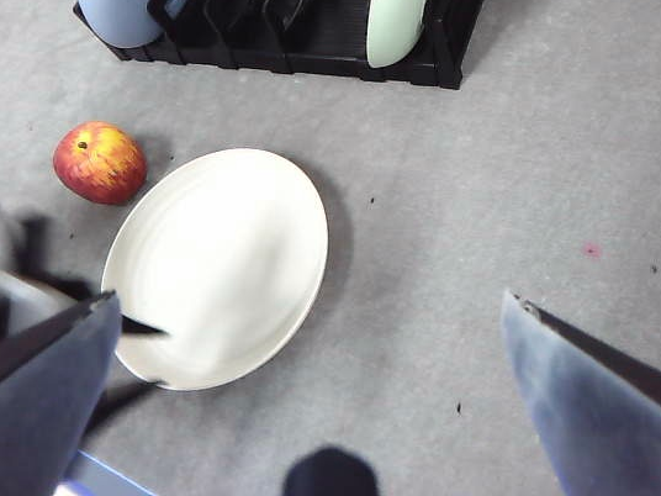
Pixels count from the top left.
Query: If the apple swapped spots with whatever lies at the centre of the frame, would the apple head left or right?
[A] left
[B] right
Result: [B]
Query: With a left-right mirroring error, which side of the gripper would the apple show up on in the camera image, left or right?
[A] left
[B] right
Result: [B]
